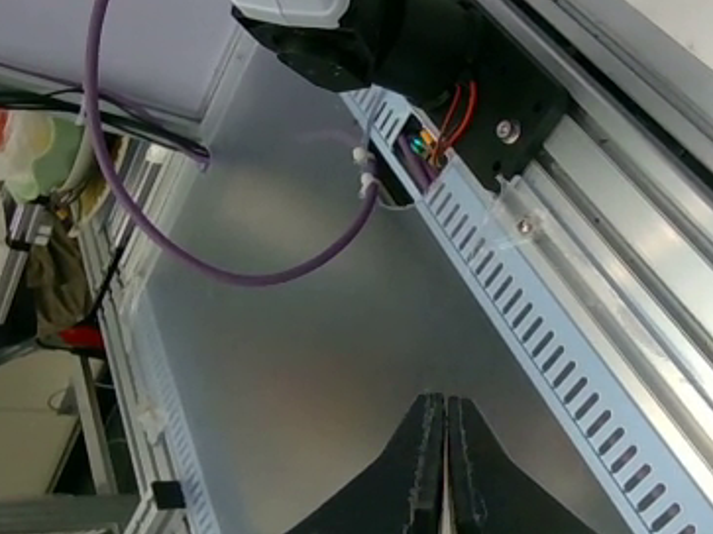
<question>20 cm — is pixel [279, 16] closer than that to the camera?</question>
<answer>no</answer>
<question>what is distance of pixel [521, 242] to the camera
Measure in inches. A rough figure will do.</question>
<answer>About 16 in from the camera.</answer>
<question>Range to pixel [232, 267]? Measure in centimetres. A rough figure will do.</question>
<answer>Maybe 70 cm.</answer>
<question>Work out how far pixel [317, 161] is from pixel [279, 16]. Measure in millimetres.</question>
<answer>Best guess: 231 mm.</answer>
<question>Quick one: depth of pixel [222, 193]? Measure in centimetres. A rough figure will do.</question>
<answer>I'd say 74 cm.</answer>
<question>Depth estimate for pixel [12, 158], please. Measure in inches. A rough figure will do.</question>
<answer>Depth: 36 in.</answer>
